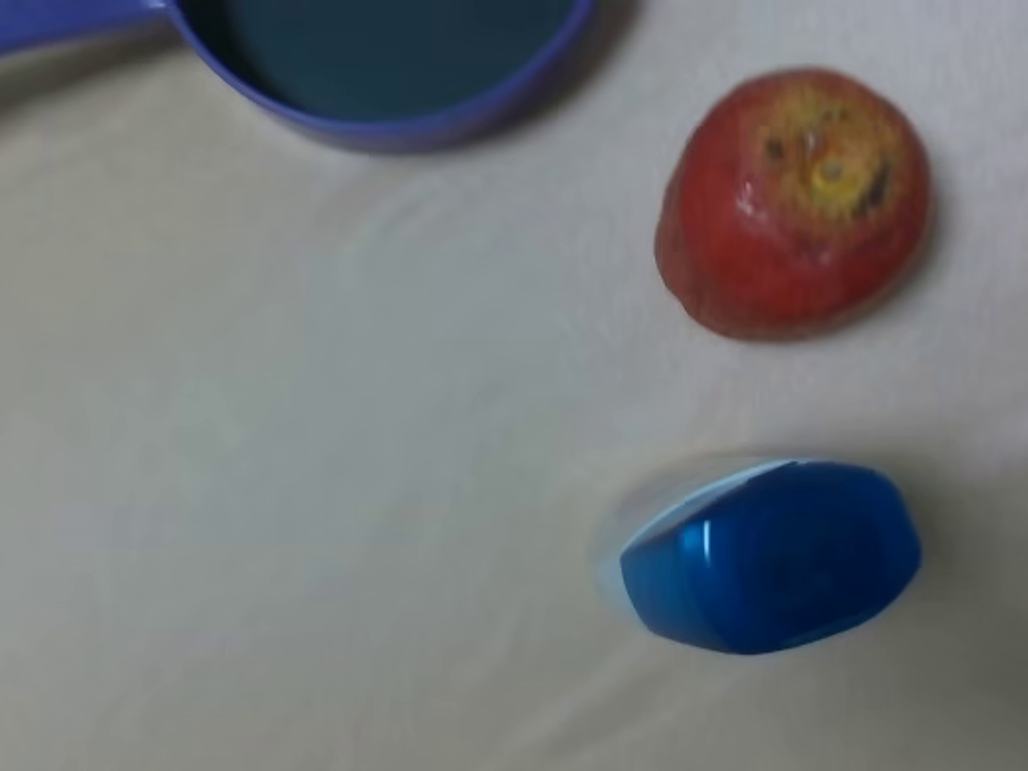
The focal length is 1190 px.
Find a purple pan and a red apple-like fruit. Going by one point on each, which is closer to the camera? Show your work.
Purple pan: at (393, 125), depth ≈ 36.7 cm
Red apple-like fruit: at (794, 202), depth ≈ 31.9 cm
Compare the depths: 31.9 < 36.7
Answer: red apple-like fruit
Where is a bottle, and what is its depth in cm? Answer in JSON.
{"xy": [772, 555], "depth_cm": 22.8}
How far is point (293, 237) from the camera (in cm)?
40.6
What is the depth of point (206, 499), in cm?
41.0
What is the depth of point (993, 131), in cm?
38.0
